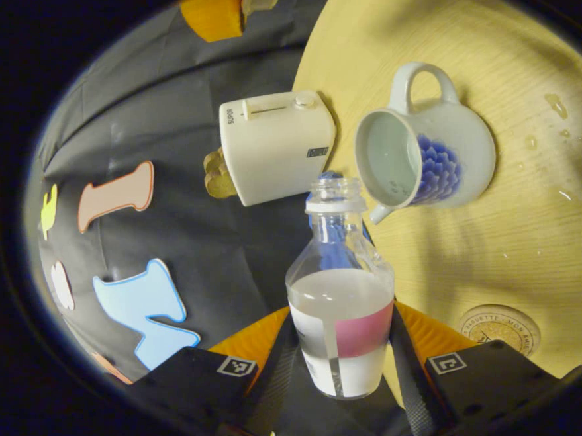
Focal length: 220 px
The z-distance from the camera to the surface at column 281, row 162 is 11.8 inches.
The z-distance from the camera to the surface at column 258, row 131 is 10.0 inches.
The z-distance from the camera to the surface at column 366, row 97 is 8.3 inches.
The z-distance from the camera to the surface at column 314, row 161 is 12.8 inches.
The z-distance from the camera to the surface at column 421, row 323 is 3.4 inches.
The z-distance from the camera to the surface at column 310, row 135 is 10.7 inches.
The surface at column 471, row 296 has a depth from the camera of 5.0 inches.
